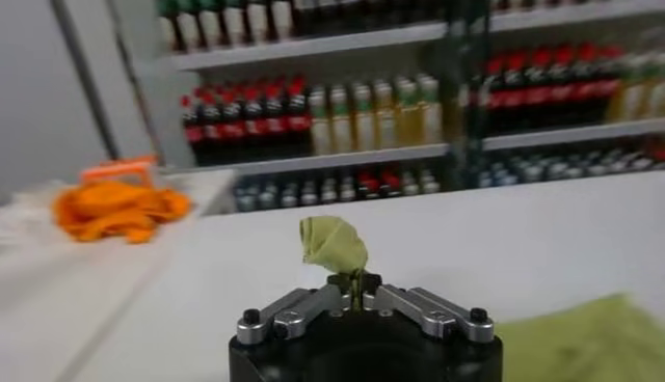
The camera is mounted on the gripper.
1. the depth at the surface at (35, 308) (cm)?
48.4 cm
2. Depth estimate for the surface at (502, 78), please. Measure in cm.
107.6 cm
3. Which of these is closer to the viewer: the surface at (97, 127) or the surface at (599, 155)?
the surface at (599, 155)
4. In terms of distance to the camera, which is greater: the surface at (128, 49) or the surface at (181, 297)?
the surface at (128, 49)
